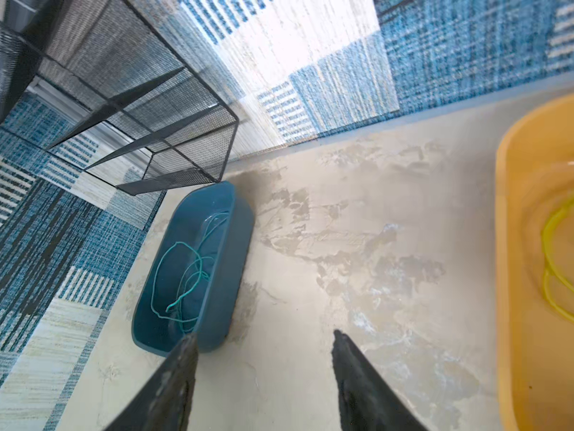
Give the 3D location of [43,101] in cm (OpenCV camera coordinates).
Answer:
(-54.6, -23.8, 48.9)

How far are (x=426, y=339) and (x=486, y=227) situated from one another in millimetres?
110

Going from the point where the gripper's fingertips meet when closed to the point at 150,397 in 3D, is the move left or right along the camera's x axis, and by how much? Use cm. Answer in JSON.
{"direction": "left", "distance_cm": 2.7}

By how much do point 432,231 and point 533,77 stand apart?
210 mm

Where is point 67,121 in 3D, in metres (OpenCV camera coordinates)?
(-0.528, -0.211, 0.532)

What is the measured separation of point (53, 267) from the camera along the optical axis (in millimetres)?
502

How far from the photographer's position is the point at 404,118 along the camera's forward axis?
14.17 inches

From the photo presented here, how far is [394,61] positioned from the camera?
0.315 meters

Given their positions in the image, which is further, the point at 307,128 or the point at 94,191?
the point at 94,191

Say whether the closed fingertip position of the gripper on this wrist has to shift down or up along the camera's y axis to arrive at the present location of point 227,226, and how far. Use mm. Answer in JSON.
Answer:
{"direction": "up", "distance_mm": 36}

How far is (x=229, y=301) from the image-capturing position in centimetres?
33.0

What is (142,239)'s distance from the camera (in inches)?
26.19

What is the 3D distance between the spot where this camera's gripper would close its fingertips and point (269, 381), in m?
0.219

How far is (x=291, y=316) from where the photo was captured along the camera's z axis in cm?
29.5

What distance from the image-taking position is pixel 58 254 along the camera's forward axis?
20.07 inches

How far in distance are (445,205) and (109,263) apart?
2.362 ft

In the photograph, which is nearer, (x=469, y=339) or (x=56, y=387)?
(x=469, y=339)

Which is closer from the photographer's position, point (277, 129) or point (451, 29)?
point (451, 29)

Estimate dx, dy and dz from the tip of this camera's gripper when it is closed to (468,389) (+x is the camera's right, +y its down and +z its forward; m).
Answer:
(0.145, 0.073, 0.103)

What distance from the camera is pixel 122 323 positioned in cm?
48.3

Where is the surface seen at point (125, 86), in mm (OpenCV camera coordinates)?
(-323, -240, 450)

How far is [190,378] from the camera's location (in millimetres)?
83

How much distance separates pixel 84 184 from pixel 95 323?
0.325 metres

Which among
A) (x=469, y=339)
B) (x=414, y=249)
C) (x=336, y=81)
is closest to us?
(x=469, y=339)

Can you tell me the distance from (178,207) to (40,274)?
36.8 centimetres

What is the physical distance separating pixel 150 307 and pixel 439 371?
380mm

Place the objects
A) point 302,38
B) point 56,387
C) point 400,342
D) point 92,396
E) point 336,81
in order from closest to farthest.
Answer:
point 400,342 → point 302,38 → point 336,81 → point 92,396 → point 56,387
